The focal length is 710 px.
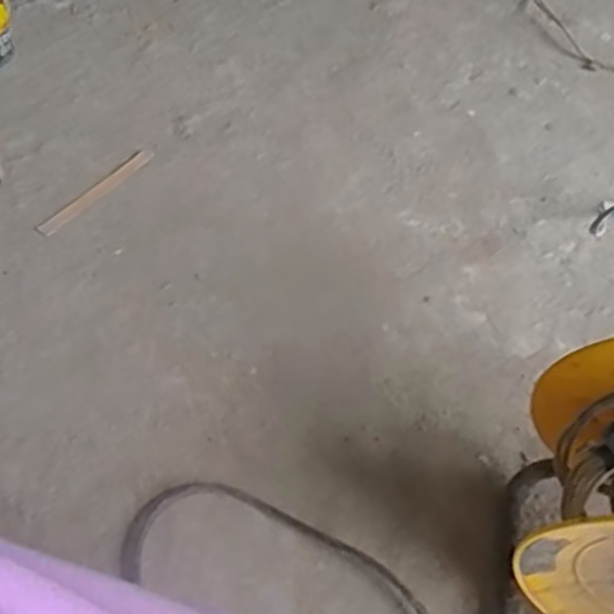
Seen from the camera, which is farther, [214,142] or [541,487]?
[214,142]

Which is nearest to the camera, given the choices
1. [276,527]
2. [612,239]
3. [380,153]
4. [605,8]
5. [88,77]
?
[276,527]

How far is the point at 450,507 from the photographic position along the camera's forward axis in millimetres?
777

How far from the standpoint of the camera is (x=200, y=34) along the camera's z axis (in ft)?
4.98

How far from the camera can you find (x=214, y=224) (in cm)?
106.8

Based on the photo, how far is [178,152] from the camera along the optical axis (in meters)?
1.18

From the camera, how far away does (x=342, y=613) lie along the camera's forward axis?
0.70m

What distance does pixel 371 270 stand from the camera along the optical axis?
1007 millimetres

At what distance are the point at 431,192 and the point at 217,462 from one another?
547 mm

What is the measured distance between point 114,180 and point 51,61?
45.4 cm

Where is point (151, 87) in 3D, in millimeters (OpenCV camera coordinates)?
(-310, -437, 1352)

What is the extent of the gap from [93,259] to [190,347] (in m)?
0.23

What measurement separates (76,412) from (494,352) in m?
0.51

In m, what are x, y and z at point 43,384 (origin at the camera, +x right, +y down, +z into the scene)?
(-0.329, 0.097, 0.873)

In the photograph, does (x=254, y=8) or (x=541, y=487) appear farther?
(x=254, y=8)

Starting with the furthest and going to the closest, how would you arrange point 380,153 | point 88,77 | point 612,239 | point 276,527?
point 88,77 > point 380,153 > point 612,239 > point 276,527

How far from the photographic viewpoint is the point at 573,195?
110.6 cm

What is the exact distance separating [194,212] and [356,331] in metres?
0.33

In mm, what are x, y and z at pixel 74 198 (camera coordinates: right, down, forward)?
(-382, -176, 1118)

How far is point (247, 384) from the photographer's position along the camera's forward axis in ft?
2.88

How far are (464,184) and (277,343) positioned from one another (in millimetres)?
419

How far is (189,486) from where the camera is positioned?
0.78 m

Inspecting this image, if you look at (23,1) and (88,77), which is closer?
(88,77)
